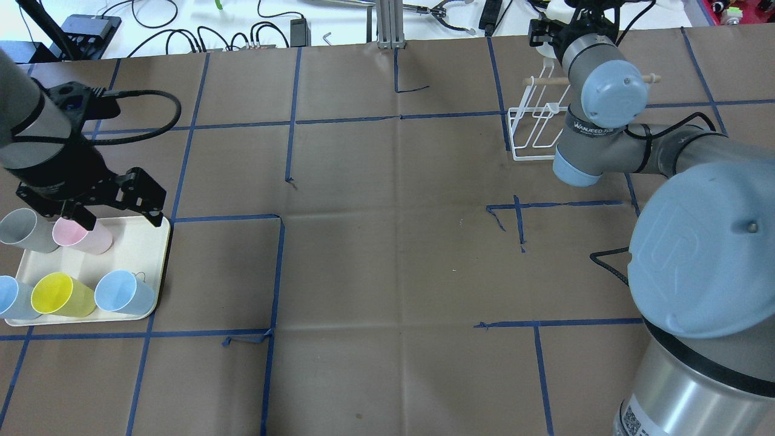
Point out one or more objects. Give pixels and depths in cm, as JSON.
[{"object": "black power adapter", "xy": [300, 32], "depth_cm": 121.0}]
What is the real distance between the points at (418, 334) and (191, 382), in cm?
42.1
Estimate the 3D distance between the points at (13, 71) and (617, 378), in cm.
90.6
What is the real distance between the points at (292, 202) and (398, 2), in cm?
50.7
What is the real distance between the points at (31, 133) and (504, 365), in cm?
72.7
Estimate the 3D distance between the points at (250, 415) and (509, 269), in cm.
54.3
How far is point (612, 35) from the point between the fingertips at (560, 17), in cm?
18.4
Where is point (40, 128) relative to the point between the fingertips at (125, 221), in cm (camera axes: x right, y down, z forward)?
3.3, -9.0, -18.0
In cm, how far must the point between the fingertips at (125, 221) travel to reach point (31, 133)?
20.6
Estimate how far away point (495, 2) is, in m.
1.216
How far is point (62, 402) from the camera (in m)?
0.768
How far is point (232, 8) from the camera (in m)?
1.287
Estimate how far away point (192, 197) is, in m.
0.925
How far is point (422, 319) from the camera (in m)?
0.790
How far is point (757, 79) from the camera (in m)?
0.982
